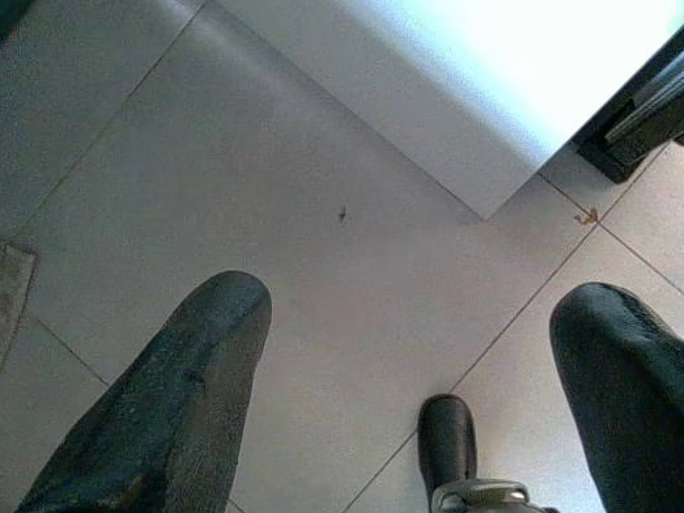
The camera is separated from pixel (501, 386) by 631 millimetres.
Relative to the camera, pixel (577, 411) sits at a depth of 96 millimetres.
Between pixel (127, 85) and pixel (633, 428), the one closer to the camera is pixel (633, 428).
